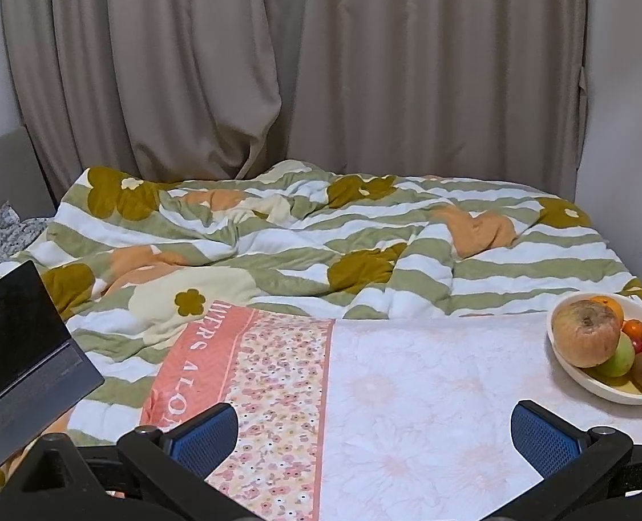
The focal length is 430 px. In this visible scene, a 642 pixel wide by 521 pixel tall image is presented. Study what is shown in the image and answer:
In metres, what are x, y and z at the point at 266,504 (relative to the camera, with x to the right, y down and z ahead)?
(-0.053, 0.207, 0.323)

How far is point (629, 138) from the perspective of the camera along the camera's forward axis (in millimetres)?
1029

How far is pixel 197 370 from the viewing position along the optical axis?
0.459 m

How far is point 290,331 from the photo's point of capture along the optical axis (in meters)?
0.522

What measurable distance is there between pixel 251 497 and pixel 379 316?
47.0cm

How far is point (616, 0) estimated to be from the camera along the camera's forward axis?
93.6 centimetres

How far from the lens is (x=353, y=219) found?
3.844 feet

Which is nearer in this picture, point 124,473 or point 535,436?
point 124,473

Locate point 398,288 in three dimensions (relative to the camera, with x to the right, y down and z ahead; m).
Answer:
(0.149, 0.053, 0.812)

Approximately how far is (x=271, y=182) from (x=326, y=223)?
0.322 m

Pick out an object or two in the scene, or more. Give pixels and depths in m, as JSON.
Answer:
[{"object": "pale floral tablecloth", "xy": [432, 426], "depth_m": 0.382}]

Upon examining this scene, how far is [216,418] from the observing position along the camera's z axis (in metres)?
0.128

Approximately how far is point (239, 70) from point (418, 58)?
602mm

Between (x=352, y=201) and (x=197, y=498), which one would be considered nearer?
(x=197, y=498)

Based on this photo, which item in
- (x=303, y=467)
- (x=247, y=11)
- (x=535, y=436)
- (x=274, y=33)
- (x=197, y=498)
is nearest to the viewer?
(x=197, y=498)

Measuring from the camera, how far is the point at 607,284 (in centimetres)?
83.5

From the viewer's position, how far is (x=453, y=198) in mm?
1280

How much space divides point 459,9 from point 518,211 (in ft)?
2.456
